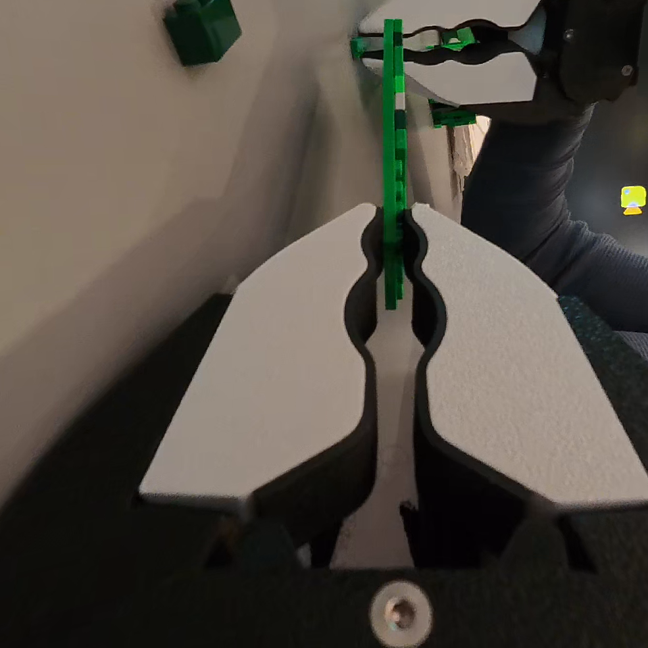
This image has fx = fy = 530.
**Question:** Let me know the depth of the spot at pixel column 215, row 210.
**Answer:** about 120 mm

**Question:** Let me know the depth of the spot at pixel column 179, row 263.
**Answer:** about 107 mm

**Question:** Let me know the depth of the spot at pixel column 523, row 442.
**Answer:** about 70 mm

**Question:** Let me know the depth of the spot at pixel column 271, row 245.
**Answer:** about 148 mm

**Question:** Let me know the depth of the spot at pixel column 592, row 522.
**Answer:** about 62 mm

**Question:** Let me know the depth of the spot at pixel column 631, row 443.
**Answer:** about 69 mm

